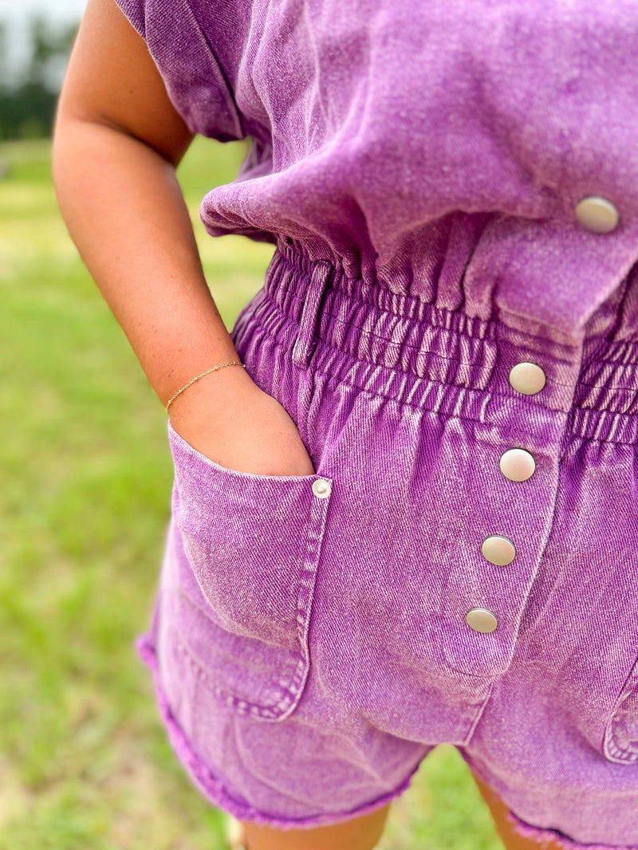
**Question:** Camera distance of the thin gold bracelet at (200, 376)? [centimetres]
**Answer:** About 74.0 cm

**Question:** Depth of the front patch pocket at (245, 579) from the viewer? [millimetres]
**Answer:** About 714 mm

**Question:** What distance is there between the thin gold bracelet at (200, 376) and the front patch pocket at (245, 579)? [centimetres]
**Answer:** About 13.9 cm

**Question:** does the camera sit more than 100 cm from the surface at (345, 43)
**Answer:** No

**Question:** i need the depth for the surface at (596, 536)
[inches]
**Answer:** About 26.4 in

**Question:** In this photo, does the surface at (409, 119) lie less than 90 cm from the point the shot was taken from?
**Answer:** Yes

